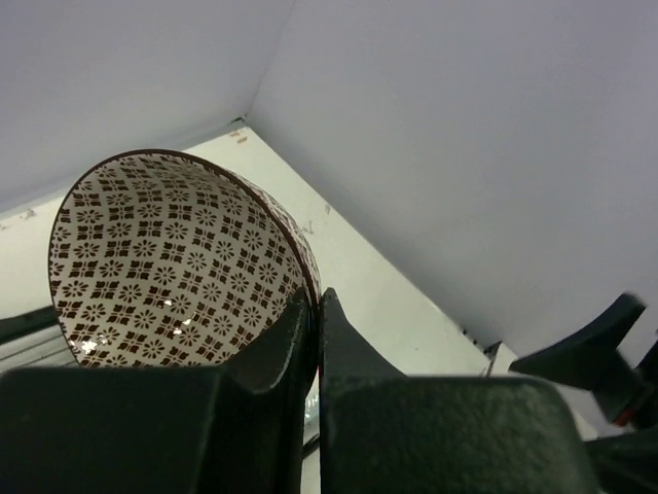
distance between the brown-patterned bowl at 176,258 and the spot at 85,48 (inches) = 16.1
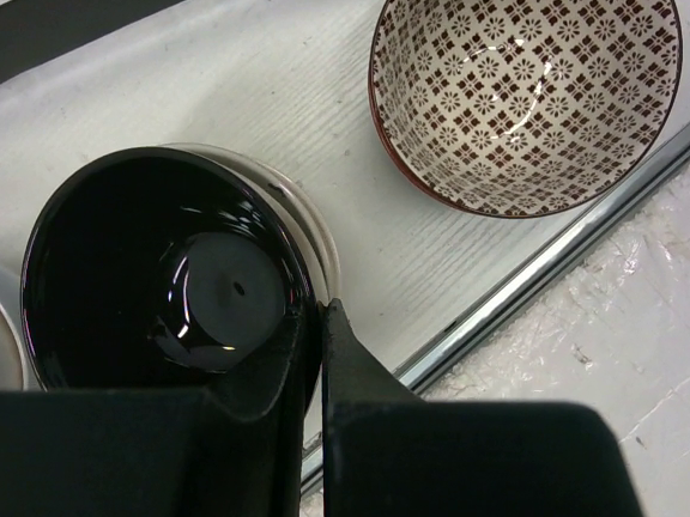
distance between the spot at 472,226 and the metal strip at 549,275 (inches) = 2.0
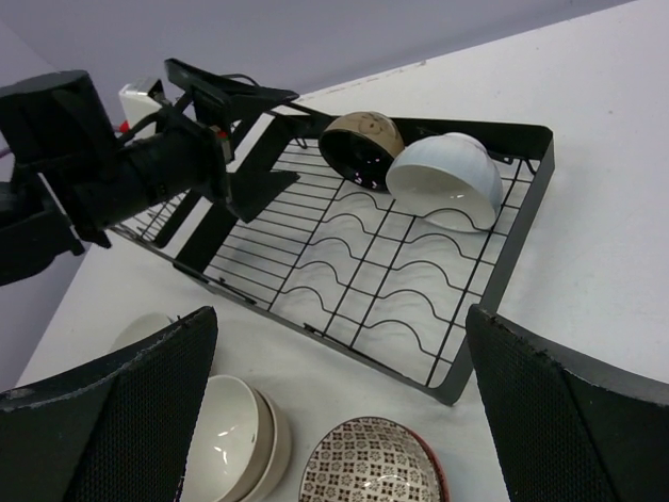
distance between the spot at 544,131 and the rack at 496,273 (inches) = 6.4
